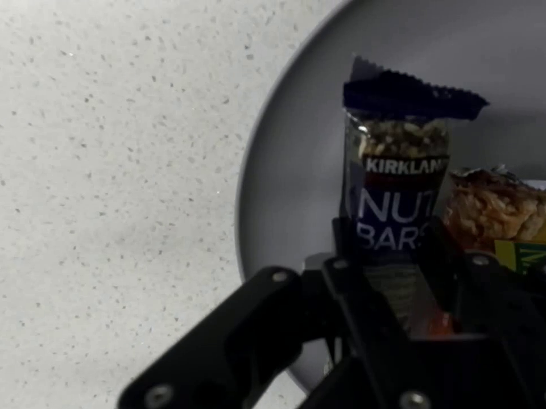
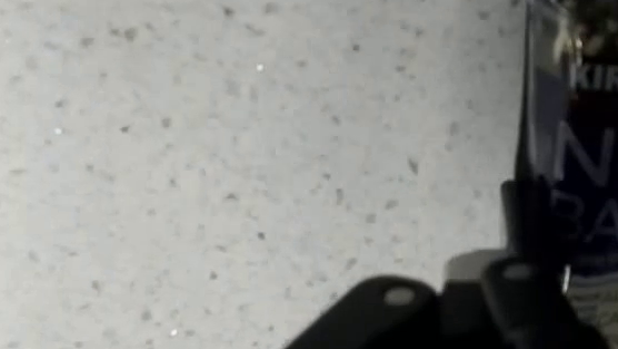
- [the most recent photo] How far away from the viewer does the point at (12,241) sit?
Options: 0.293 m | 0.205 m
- 0.205 m
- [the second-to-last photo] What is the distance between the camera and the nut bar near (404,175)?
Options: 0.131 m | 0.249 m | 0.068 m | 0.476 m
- 0.131 m
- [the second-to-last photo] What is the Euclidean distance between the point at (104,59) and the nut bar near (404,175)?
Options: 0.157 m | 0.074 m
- 0.157 m
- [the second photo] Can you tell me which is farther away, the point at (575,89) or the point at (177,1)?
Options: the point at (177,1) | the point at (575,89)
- the point at (177,1)
